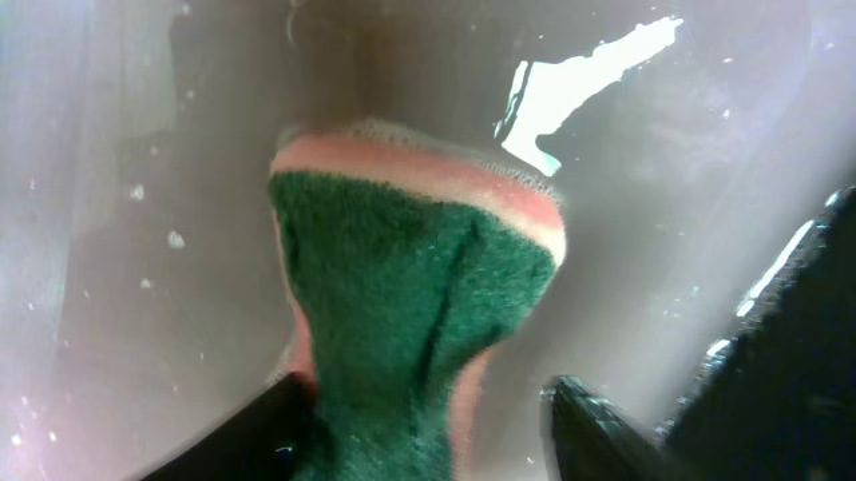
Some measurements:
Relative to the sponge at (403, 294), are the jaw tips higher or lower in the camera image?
lower
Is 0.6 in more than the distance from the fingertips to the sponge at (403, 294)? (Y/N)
N
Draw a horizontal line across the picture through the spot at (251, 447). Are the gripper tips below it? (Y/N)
N
